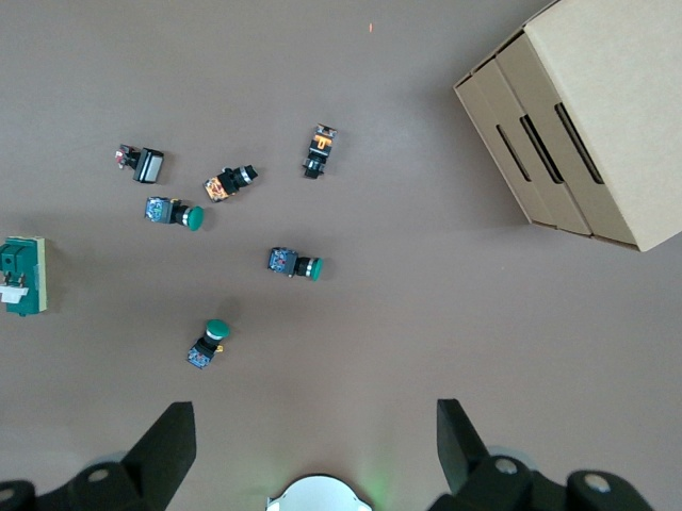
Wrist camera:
Horizontally, the cardboard box at [571, 105] is offset from the gripper to the right.
In the gripper's frame, the cardboard box at [571, 105] sits relative to its pointing line, up or down, at 17.2 cm up.
Looking down the gripper's axis, the fingertips are behind the cardboard box at [571, 105] by 22.7 cm.
